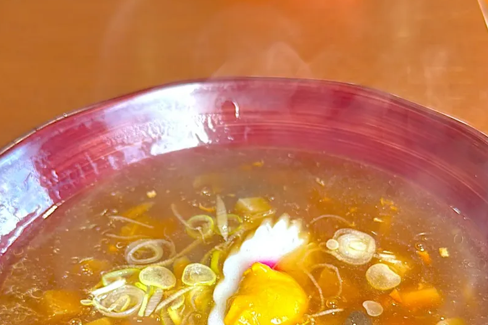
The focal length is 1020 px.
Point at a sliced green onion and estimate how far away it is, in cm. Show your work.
Pixel: (118, 299)
Endpoints: (92, 301), (142, 299)
Apparent size = √((142 - 92)² + (301 - 299)²) = 50 px
True size ≈ 1.7 cm
Depth = focal length · true size / apparent size = 1020 · 1.7 / 50 = 34.7 cm
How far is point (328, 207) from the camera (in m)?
0.38
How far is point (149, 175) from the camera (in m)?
0.39
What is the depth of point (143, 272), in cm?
35.6
